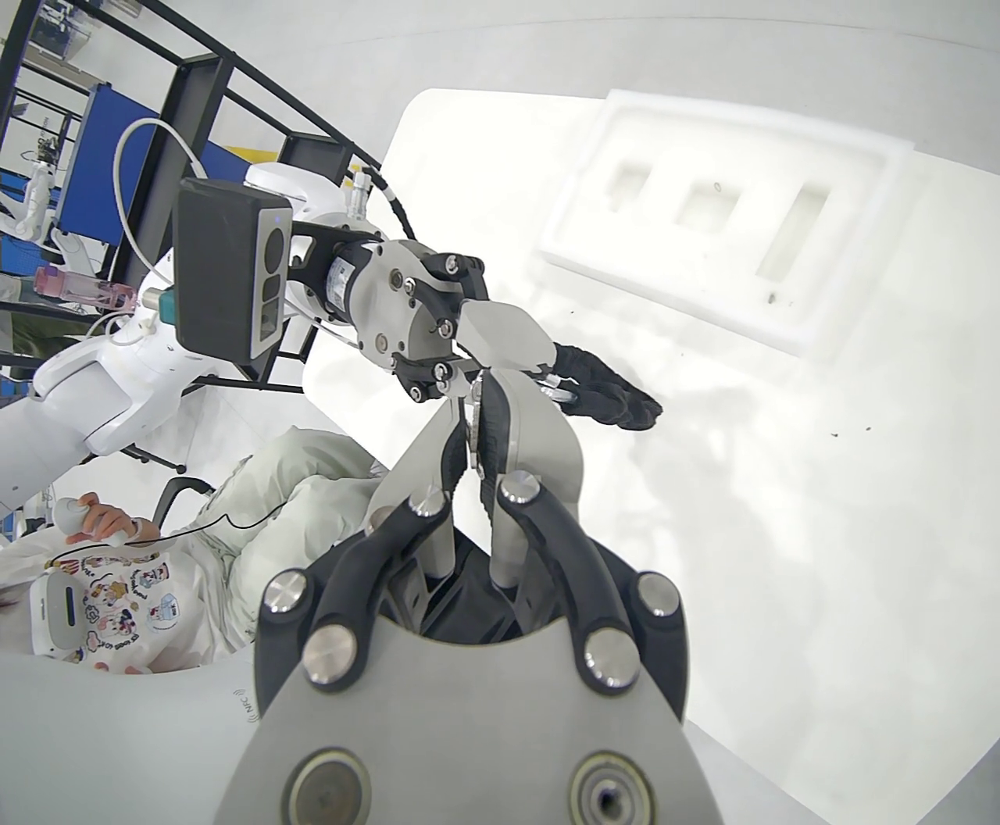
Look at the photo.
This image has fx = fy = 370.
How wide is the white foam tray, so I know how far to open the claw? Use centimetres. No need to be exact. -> approx. 21 centimeters
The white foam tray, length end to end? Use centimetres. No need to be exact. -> approx. 30 centimeters
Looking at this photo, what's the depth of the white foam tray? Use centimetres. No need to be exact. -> approx. 36 centimeters
